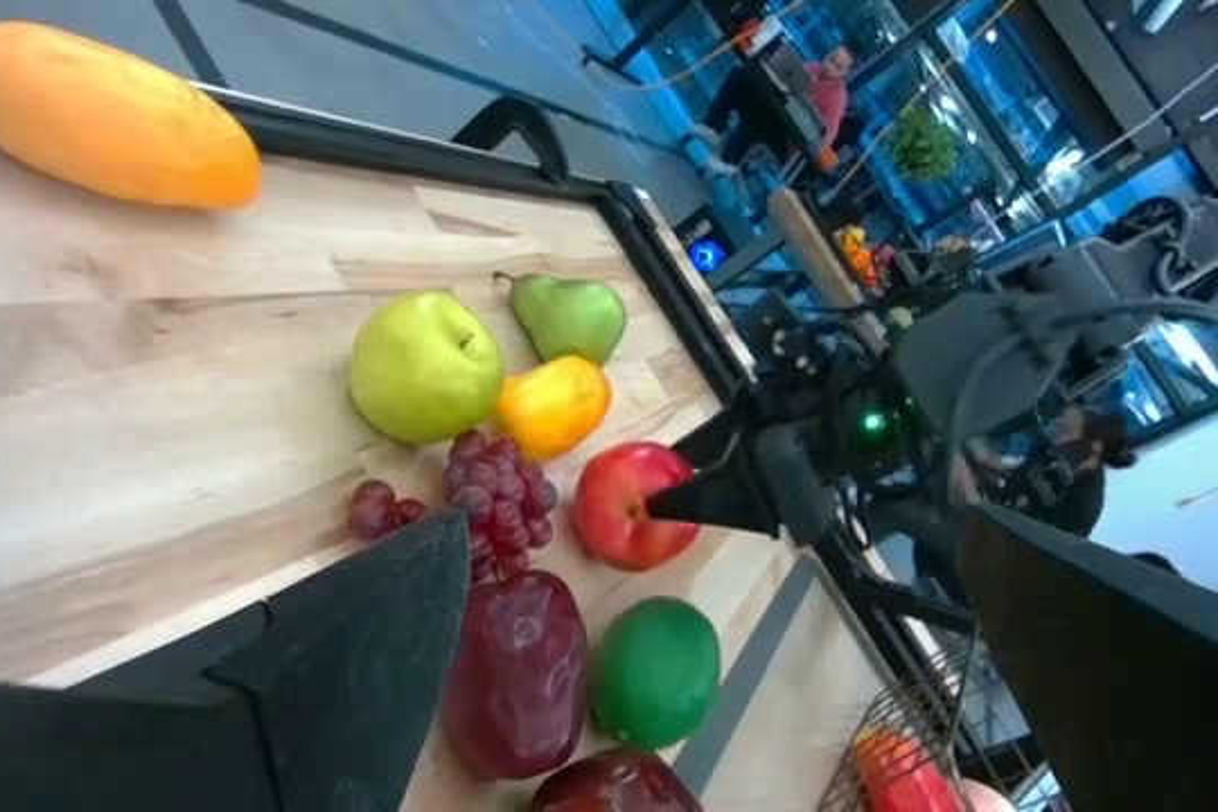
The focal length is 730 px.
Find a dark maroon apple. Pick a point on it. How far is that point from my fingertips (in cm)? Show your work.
Where the fingertips would meet: at (715, 541), depth ≈ 11.0 cm
Dark maroon apple: at (623, 779), depth ≈ 30.0 cm
Ahead = object depth − fingertip depth = 30.0 − 11.0 = 19.0 cm
Right of the fingertips ≈ -2.0 cm
Down from the fingertips ≈ 13.1 cm
Total distance = √(ahead² + right² + down²) = √(19.0² + (-2.0)² + 13.1²) = 23.2 cm
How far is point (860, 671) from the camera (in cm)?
69.1
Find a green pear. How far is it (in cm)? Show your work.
Location: (567, 307)
Edges: (516, 315), (627, 324)
Apparent size = √((627 − 516)² + (324 − 315)²) = 111 px
Physical size ≈ 8.0 cm
Distance from the camera = focal length × physical size ÷ apparent size = 730 × 8.0 ÷ 111 = 52.6 cm
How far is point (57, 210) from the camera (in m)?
0.300
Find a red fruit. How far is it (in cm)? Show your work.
Location: (637, 470)
Edges: (625, 446), (640, 569)
Apparent size = √((640 − 625)² + (569 − 446)²) = 124 px
Physical size ≈ 7.6 cm
Distance from the camera = focal length × physical size ÷ apparent size = 730 × 7.6 ÷ 124 = 44.7 cm
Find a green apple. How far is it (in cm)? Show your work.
Location: (427, 362)
Edges: (355, 402), (492, 334)
Apparent size = √((492 − 355)² + (402 − 334)²) = 153 px
Physical size ≈ 7.7 cm
Distance from the camera = focal length × physical size ÷ apparent size = 730 × 7.7 ÷ 153 = 36.7 cm
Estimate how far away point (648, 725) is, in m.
0.361
